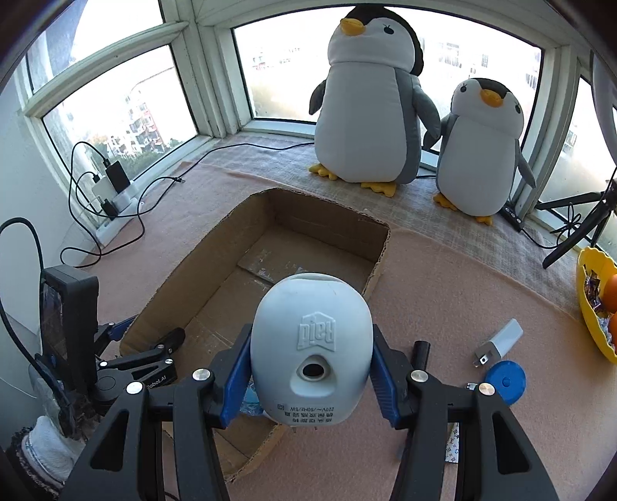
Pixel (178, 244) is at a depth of 13 inches.
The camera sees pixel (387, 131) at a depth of 11 inches.
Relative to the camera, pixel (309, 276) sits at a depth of 4 inches.
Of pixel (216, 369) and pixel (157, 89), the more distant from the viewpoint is pixel (157, 89).
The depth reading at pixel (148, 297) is 11 inches.
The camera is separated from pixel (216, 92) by 18 inches.
